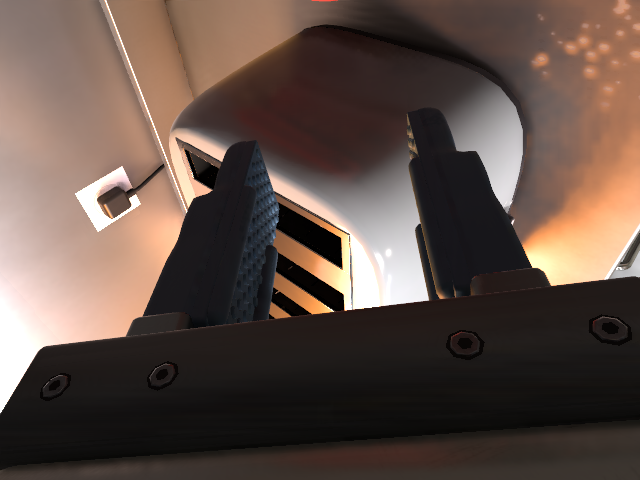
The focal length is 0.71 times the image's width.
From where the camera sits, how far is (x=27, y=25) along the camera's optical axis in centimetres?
51.6

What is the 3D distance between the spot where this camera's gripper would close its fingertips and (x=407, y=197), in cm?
14.8

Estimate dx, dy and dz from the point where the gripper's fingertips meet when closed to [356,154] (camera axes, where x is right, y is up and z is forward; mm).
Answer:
(18, 31, 149)

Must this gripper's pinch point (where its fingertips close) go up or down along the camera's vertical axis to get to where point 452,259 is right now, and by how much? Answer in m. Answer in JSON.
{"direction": "down", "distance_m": 0.029}

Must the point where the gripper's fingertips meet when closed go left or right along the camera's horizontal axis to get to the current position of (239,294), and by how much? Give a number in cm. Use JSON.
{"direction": "left", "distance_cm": 2.5}

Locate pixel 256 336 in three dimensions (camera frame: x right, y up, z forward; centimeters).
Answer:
(-1.0, -1.5, 6.9)

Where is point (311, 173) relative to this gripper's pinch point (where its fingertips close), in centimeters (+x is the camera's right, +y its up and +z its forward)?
(-1.1, 1.8, 14.6)

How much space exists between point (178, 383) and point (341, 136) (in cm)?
26.5

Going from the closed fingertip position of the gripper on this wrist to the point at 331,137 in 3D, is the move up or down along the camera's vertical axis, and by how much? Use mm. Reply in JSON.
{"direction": "up", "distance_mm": 45}

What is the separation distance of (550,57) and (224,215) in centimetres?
31.2

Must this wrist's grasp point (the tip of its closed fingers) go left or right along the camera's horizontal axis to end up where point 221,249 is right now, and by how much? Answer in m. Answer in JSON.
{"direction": "left", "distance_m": 0.029}

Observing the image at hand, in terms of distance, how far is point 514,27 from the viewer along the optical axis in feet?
1.094

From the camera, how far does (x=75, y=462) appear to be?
61 millimetres

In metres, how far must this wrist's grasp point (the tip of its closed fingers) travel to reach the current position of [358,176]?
0.141

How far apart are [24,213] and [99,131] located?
147 mm

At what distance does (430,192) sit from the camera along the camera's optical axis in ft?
0.344

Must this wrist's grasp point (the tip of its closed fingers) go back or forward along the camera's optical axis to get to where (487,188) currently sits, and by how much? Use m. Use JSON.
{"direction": "back", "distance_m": 0.050}

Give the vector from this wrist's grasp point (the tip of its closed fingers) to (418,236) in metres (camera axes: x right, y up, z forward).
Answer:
(0.022, -0.024, -0.022)

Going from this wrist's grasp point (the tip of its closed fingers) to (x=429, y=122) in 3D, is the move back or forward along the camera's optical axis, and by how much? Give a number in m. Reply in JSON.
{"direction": "back", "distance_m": 0.023}

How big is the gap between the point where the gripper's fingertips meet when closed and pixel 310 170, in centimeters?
14.9
